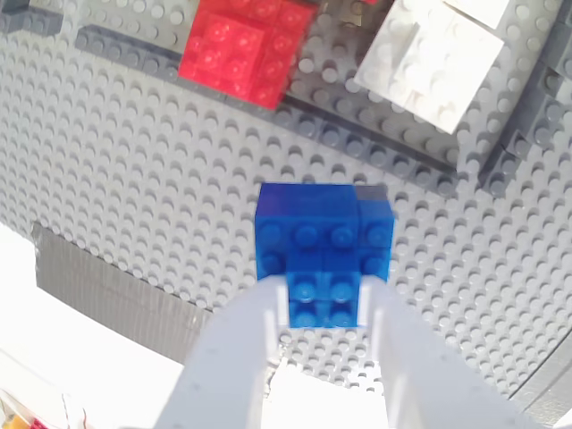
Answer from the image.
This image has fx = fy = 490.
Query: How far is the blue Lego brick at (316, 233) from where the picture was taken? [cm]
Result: About 11.1 cm
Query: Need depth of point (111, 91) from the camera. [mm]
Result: About 169 mm
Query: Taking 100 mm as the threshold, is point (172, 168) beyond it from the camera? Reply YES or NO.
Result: YES
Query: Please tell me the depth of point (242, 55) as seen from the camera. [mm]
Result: About 125 mm
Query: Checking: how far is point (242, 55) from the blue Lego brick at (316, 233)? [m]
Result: About 0.052 m
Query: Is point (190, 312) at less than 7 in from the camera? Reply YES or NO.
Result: NO
